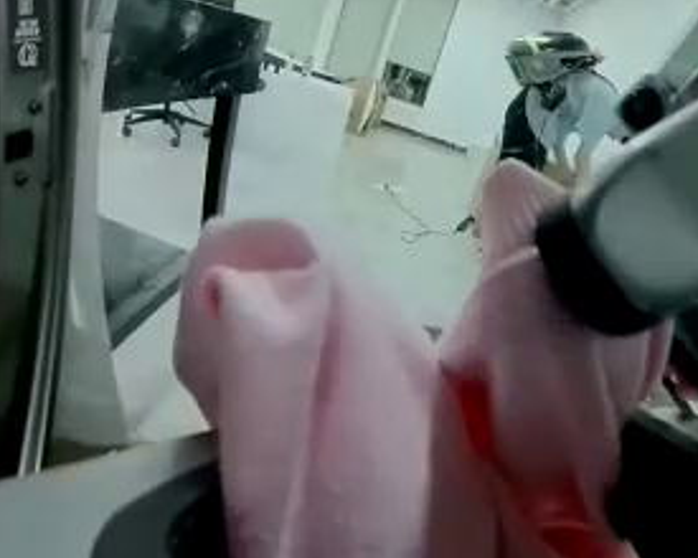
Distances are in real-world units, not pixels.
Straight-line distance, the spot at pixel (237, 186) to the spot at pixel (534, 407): 2.36 m.
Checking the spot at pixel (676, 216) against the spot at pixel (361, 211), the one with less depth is the spot at pixel (676, 216).
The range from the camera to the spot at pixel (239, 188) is 2.23 m.
